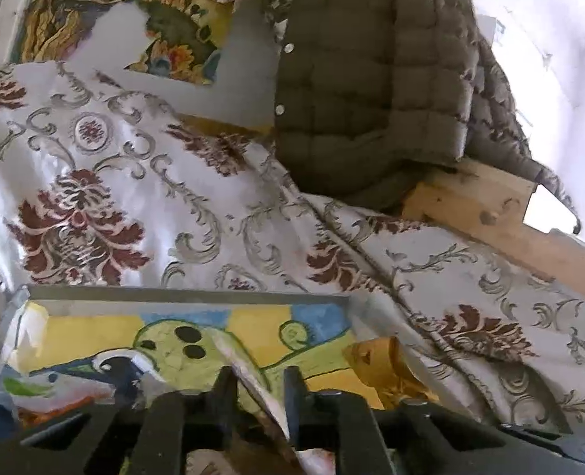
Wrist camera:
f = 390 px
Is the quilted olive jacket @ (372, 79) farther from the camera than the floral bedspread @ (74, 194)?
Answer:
Yes.
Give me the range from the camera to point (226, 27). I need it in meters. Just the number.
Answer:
0.911
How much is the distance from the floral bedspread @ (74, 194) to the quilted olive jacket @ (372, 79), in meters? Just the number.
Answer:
0.548
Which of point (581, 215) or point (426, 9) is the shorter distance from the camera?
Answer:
point (426, 9)
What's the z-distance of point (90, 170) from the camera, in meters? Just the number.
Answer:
0.427
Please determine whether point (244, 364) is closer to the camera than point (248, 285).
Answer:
Yes.
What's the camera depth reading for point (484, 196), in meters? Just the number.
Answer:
0.586
